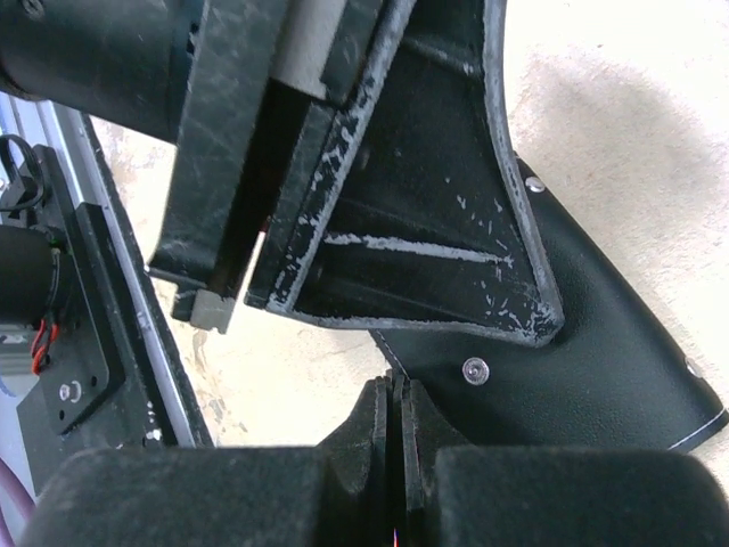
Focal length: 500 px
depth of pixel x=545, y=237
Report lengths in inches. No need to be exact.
about 6in

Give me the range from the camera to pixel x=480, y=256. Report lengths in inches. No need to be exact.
about 5in

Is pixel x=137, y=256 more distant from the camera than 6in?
yes

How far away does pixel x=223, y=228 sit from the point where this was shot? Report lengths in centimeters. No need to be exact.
about 9cm

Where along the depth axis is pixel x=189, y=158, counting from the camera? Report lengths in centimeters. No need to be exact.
about 8cm

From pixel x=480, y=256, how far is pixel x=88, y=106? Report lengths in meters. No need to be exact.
about 0.09m

